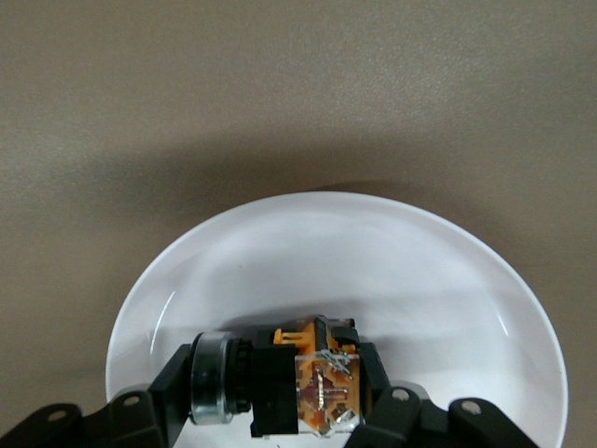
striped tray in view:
no
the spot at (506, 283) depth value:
0.140 meters
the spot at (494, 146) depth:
0.136 meters
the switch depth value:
0.135 meters
